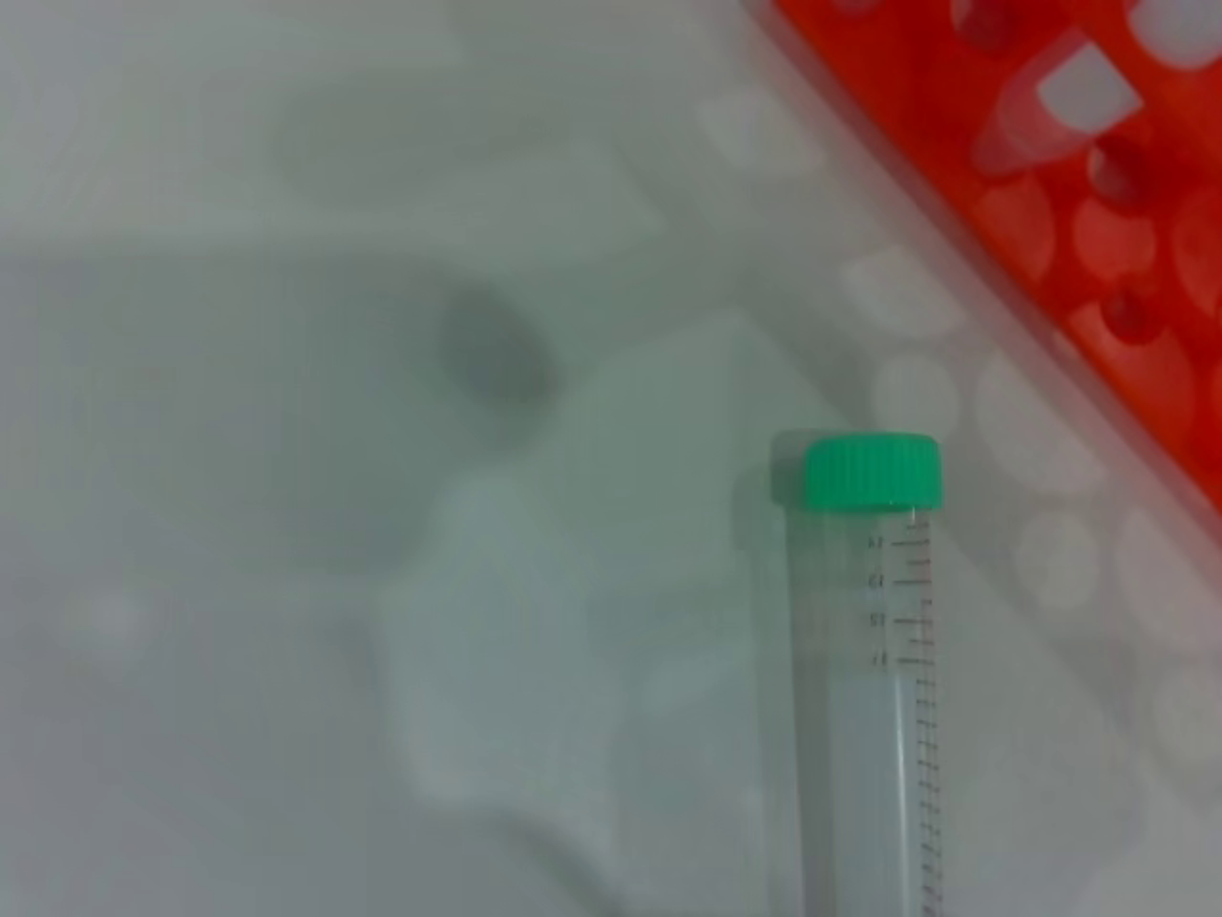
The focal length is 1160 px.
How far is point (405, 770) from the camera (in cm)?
16.7
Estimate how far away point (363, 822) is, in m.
0.165
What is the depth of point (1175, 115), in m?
0.150
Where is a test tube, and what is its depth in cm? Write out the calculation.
Pixel: (863, 619)
Edge pixels: (798, 675), (936, 675)
Apparent span = 936 − 798 = 138 px
Actual span ≈ 2.3 cm
Distance = focal length × actual span / apparent span = 1160 × 2.3 / 138 = 19.3 cm
